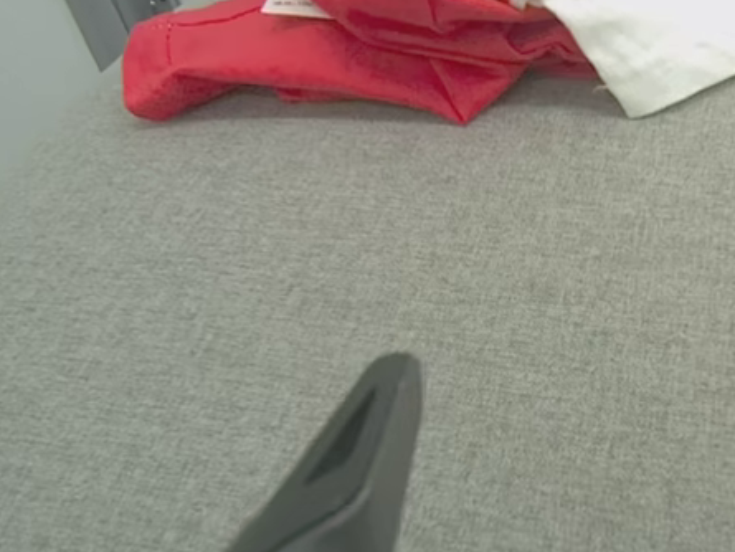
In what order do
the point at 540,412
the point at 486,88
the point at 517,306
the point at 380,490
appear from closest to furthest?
the point at 380,490 → the point at 540,412 → the point at 517,306 → the point at 486,88

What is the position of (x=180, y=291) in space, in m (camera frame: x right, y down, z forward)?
(-0.048, 0.005, 0.234)

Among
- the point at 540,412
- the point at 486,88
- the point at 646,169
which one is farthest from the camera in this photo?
the point at 486,88

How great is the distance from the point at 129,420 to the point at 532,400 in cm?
9.6

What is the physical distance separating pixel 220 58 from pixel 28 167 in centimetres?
8.1

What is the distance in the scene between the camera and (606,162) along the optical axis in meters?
0.231

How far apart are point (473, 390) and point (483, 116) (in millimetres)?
107

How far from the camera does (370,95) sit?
264mm

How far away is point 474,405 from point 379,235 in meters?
0.064

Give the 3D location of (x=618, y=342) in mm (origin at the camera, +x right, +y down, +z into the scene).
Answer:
(59, 16, 186)

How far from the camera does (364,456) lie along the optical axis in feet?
0.286

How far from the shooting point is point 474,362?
0.193m

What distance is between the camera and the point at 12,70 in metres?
0.752

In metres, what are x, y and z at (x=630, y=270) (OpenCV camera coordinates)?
(0.067, -0.002, 0.200)

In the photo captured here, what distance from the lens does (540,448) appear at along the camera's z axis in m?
0.173

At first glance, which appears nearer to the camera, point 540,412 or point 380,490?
point 380,490

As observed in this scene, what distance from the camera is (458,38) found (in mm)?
247

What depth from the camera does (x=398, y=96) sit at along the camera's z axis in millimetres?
261

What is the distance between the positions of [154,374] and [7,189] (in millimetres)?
123

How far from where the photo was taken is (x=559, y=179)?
0.230 metres

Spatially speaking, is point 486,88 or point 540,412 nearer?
point 540,412

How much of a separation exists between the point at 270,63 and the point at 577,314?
5.36 inches
